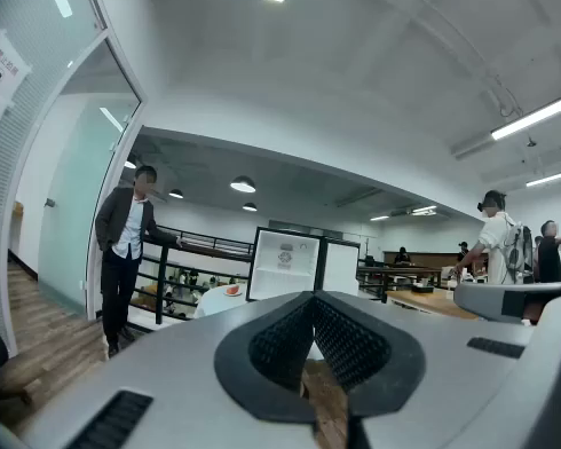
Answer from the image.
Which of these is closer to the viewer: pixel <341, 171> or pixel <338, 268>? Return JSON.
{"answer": "pixel <338, 268>"}

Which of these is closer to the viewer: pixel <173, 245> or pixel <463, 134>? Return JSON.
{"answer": "pixel <173, 245>"}

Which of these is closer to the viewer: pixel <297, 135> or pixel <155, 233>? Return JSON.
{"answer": "pixel <155, 233>"}

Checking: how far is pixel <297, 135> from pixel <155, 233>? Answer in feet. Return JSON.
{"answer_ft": 6.0}

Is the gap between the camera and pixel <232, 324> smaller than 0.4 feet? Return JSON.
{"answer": true}

